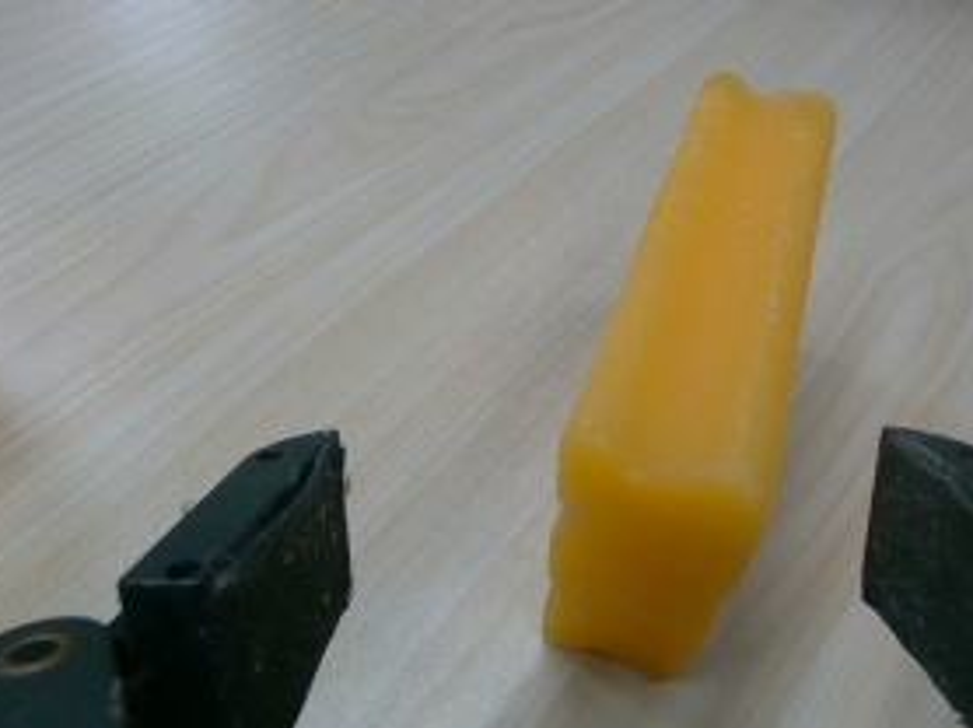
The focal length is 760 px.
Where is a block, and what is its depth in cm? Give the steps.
Pixel: (691, 404)
Edges: (600, 353), (790, 399)
Size in pixels = √((790 - 600)² + (399 - 353)²) = 195 px
Real size ≈ 3.2 cm
Depth = focal length × real size / size in pixels = 760 × 3.2 / 195 = 12.5 cm
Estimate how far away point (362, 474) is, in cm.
17.9
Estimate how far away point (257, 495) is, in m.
0.08
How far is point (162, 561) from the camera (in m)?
0.07
